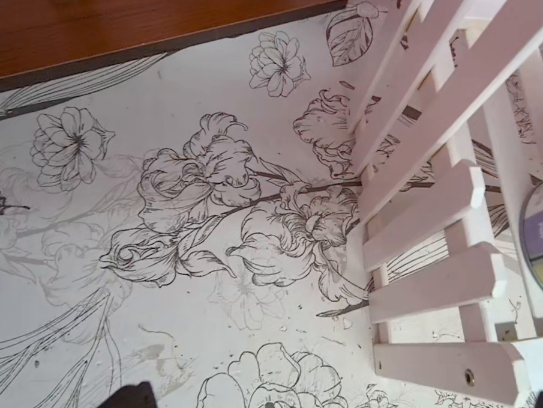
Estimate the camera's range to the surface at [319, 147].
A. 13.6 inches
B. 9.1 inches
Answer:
A.
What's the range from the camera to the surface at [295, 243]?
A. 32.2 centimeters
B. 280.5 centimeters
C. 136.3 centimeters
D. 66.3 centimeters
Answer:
A.
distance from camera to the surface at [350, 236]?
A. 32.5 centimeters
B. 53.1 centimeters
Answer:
A.
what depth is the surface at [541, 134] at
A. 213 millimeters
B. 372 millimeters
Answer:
A.
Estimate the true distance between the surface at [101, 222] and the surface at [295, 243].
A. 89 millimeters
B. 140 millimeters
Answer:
B.
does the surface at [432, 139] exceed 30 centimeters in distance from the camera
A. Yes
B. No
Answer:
B.
